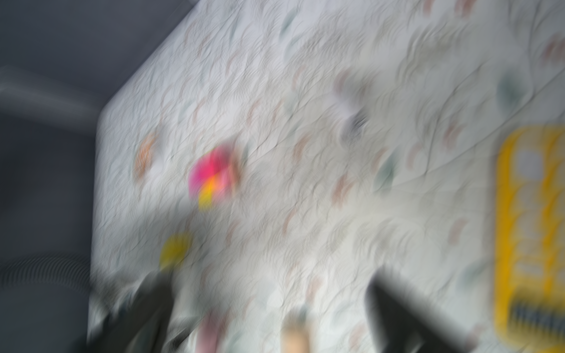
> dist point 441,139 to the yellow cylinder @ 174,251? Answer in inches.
They're about 15.7 inches apart.
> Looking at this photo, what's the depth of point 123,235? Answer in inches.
Close to 19.8 inches.
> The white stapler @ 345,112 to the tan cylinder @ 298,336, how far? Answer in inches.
Estimated: 9.2 inches.
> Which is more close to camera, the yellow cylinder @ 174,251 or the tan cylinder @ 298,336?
The nearer one is the tan cylinder.
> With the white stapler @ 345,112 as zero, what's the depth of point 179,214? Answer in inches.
Approximately 7.7 inches.
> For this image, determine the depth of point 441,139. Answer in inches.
Maybe 7.4 inches.
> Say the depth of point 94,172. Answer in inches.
Point 94,172 sits about 27.8 inches away.
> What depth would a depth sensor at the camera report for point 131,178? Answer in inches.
Estimated at 20.3 inches.
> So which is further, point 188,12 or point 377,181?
I'd go with point 188,12.
